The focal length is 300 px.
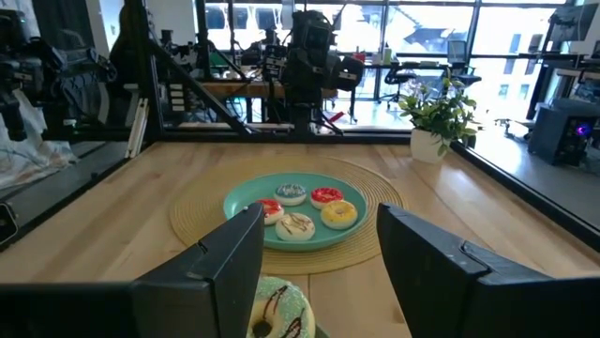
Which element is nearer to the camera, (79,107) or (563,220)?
(563,220)

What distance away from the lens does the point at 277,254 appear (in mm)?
361

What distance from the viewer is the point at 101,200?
48.4 cm

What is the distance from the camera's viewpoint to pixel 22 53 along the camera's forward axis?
0.62 metres

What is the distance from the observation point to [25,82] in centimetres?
61.3

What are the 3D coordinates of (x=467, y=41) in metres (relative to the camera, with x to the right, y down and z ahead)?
(1.861, -1.405, 3.332)

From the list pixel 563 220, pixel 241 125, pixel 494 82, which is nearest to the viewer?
pixel 563 220

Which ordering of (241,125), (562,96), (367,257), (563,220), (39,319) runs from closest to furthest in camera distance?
1. (39,319)
2. (367,257)
3. (563,220)
4. (241,125)
5. (562,96)

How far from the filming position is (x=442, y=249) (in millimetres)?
70

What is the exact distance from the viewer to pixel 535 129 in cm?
296.6

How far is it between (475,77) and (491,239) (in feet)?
12.01

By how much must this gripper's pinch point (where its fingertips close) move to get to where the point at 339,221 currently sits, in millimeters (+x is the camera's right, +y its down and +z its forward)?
(43, 48, 288)

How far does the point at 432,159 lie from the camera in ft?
2.12

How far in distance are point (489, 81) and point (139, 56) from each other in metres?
3.80

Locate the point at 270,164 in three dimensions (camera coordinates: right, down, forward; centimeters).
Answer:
(-5.7, -1.0, 62.9)

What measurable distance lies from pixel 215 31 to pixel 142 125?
112.21 inches

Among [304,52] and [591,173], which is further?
[591,173]

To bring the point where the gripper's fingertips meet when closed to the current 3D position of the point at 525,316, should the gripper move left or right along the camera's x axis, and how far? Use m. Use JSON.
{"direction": "right", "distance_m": 0.025}

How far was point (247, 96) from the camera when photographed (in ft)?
5.77

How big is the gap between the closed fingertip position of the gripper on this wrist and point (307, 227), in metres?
0.27

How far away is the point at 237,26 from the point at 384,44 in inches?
62.56

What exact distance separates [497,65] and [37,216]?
4.11 m

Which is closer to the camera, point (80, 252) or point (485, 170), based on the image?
point (80, 252)

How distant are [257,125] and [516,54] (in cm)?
370.5

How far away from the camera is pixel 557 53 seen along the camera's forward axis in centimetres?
306.4

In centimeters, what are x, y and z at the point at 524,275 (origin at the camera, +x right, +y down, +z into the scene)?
(4.4, 2.0, 5.8)

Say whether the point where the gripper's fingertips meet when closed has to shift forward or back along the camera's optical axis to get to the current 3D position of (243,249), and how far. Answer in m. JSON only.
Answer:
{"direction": "back", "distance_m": 0.032}
